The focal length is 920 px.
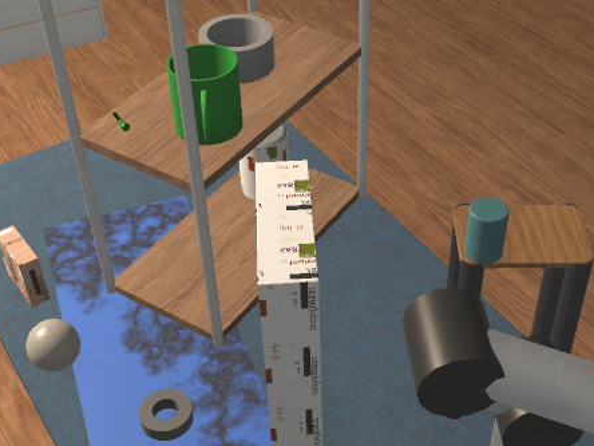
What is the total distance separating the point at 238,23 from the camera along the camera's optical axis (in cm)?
124.2

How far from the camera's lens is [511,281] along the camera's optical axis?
2220 millimetres

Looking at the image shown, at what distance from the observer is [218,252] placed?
4.372 ft

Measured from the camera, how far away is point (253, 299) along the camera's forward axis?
1.259 meters

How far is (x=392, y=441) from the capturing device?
3.590 ft

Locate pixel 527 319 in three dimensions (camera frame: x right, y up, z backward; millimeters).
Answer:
(537, -224, -2126)

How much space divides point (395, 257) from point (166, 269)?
32.8 cm

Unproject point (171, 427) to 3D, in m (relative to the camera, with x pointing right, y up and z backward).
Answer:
(-0.148, -0.243, -1.097)

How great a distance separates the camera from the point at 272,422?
1.021 meters

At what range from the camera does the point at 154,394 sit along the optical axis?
3.725 feet

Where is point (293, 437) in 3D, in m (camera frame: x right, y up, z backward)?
(-0.004, -0.242, -1.041)

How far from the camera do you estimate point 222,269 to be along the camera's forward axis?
1305 mm

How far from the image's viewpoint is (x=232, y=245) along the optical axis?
4.405 feet
